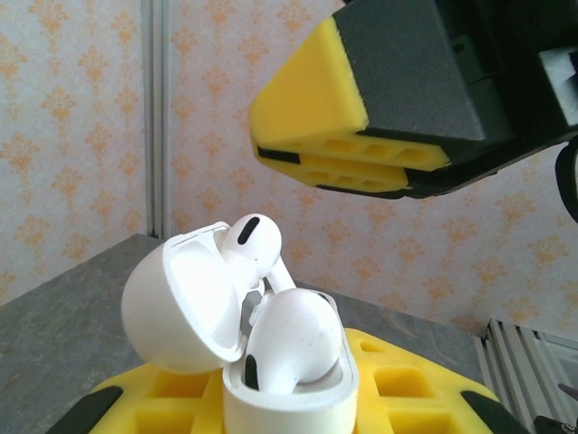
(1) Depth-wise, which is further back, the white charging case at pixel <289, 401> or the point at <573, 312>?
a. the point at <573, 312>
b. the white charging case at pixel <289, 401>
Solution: a.
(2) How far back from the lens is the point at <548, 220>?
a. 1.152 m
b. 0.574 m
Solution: b.
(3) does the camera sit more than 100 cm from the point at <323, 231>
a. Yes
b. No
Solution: b.
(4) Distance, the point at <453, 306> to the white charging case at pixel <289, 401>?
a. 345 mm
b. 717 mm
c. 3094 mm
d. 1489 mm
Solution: b.
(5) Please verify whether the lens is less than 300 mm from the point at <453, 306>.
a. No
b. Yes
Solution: a.
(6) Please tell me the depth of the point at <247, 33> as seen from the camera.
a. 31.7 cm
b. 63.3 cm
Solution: b.
